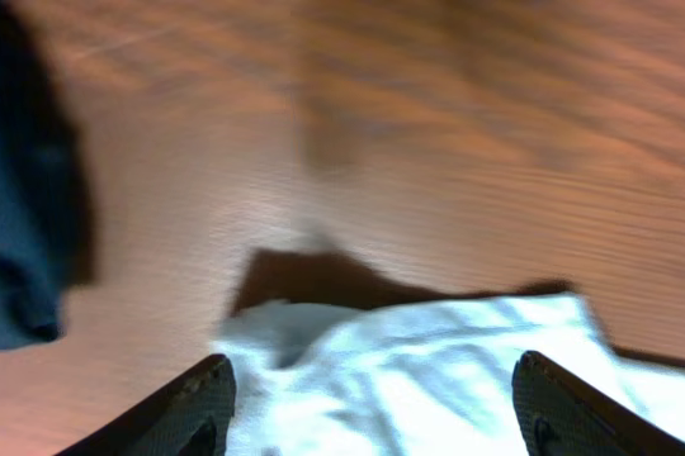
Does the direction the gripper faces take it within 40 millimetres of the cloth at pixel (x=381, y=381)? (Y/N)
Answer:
N.
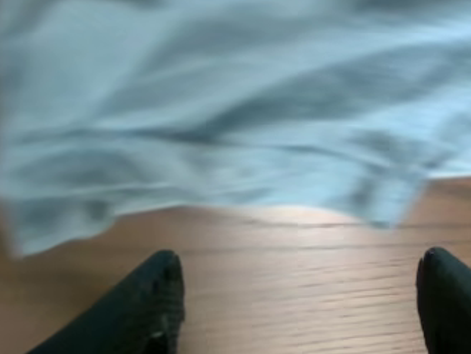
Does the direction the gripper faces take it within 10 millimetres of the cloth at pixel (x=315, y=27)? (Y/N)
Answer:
N.
